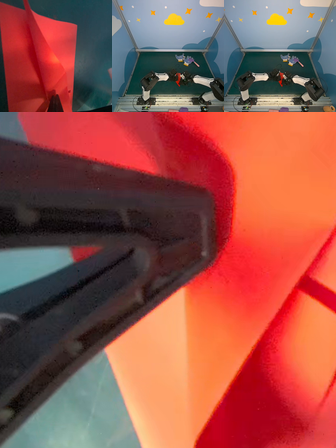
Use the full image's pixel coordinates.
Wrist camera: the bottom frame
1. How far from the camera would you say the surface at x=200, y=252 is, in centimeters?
That's 7.6 cm.
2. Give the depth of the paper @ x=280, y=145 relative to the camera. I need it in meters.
The paper @ x=280, y=145 sits about 0.067 m away.
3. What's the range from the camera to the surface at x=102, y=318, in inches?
The depth is 2.7 in.
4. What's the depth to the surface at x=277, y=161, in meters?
The camera is 0.068 m from the surface at x=277, y=161.
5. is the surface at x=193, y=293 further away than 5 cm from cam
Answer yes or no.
yes
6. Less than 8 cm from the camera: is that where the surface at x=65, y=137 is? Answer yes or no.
no
